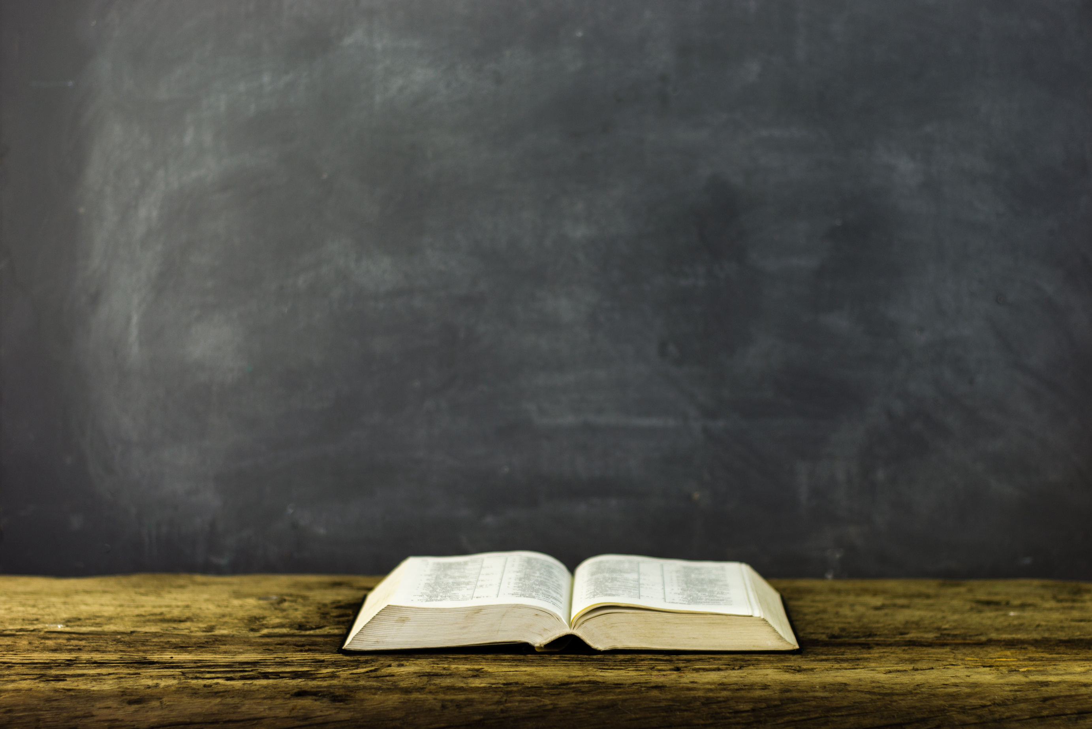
Operator: Need to know how much deeper the spot at pixel (197, 446) is than the open book @ (574, 605). Answer in inches.
Robot: Approximately 9.8 inches.
Operator: What's the depth to the book page @ (660, 585) (inches)?
Robot: Approximately 24.5 inches.
Operator: What's the range from the camera to the spot at pixel (318, 447) (inches)?
Robot: Approximately 33.0 inches.
Operator: distance camera the spot at pixel (154, 314)
Answer in inches.
Robot: Approximately 33.2 inches.
Operator: Any idea how far the open book @ (574, 605) is from the spot at pixel (197, 446) (inches)?
Robot: Approximately 17.6 inches.
